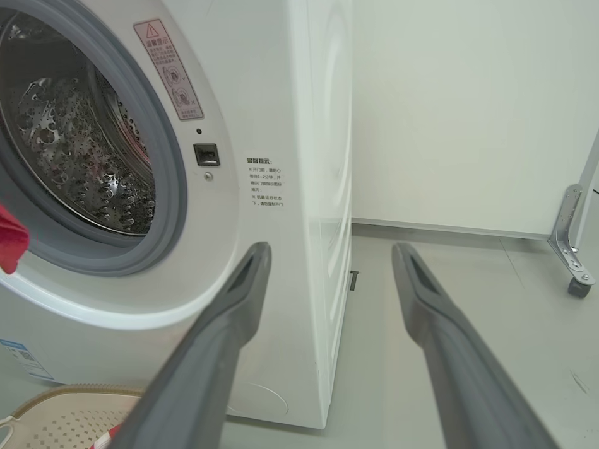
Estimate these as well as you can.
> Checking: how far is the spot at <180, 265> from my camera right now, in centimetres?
around 36.2 cm
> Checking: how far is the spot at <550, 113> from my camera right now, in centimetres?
around 63.6 cm
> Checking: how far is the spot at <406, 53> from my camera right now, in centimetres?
around 65.9 cm
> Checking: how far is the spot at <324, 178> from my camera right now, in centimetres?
around 33.1 cm
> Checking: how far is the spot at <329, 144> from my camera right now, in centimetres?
around 34.8 cm
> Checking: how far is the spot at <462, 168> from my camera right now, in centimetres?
around 75.7 cm
